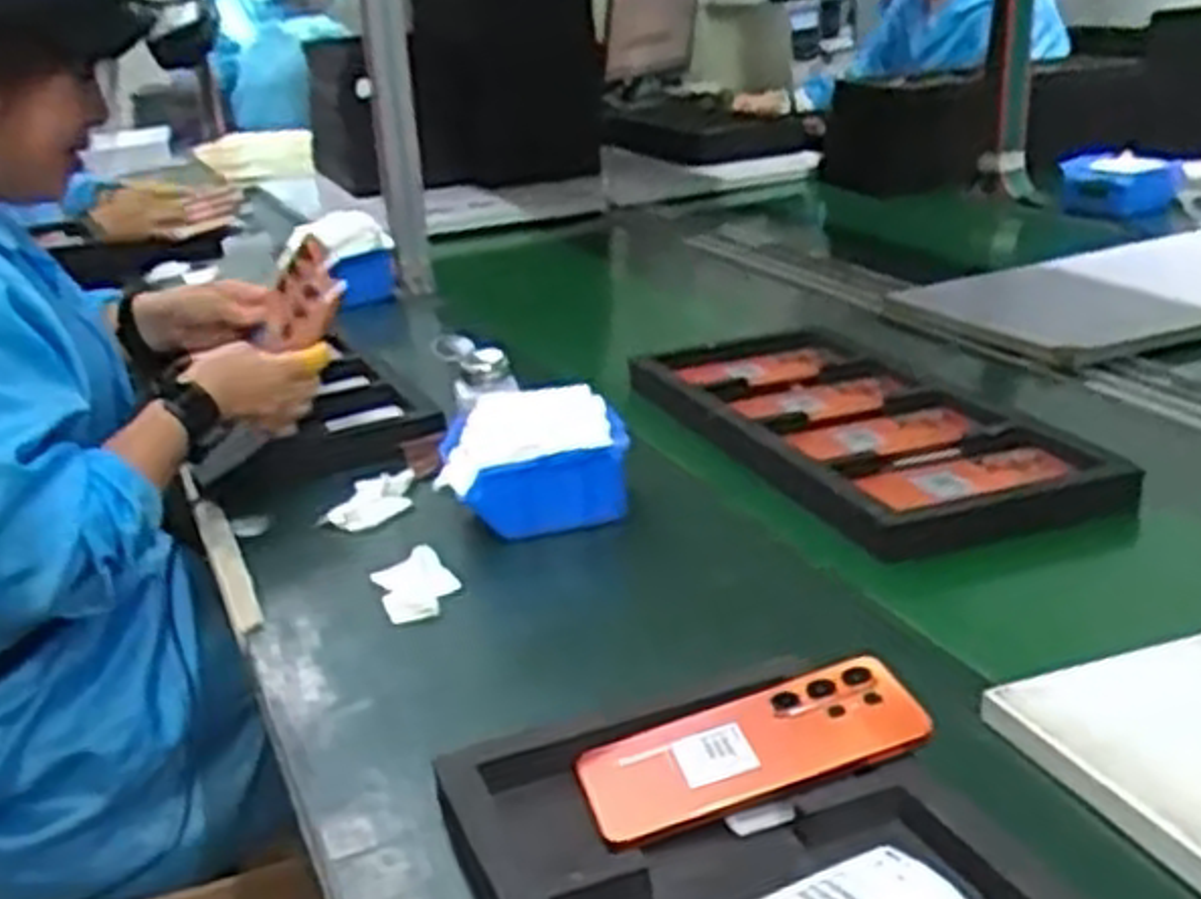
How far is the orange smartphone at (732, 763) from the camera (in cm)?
66.6
